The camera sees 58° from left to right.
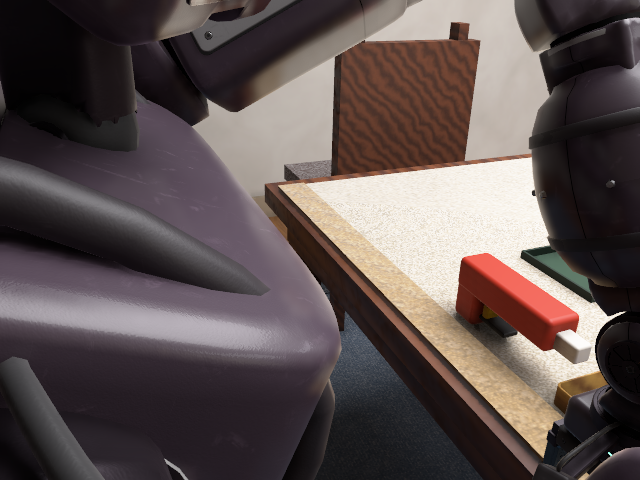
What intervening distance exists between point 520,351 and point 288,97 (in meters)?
2.375

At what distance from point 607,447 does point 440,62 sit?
156.6 centimetres

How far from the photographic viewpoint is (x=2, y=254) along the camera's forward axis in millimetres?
122

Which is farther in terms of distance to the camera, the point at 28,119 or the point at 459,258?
the point at 459,258

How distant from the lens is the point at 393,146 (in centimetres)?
186.9

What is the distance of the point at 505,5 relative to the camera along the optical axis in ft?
10.709

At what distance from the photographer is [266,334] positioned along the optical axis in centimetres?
14.1

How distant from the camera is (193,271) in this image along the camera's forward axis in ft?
0.474

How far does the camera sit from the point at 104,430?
0.117 m

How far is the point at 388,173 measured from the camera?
1594 mm

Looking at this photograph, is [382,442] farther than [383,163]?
No

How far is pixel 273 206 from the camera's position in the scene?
1.451 m

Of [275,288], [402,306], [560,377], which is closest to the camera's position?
[275,288]

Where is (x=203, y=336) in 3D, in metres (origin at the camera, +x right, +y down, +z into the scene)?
(-0.026, 0.022, 0.130)

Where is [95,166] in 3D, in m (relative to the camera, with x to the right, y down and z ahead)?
(-0.079, -0.026, 0.205)

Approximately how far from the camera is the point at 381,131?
1.830 metres

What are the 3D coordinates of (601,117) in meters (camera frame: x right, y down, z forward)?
(0.178, -0.077, 0.366)

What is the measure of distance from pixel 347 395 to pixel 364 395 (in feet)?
0.178

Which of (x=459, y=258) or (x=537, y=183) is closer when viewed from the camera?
(x=537, y=183)

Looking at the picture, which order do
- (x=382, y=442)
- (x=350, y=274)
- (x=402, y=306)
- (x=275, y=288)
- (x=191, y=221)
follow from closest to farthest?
(x=275, y=288)
(x=191, y=221)
(x=402, y=306)
(x=350, y=274)
(x=382, y=442)

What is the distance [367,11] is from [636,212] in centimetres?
21.9

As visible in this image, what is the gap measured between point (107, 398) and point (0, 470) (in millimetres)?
29

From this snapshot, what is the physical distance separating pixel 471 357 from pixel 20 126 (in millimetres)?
728
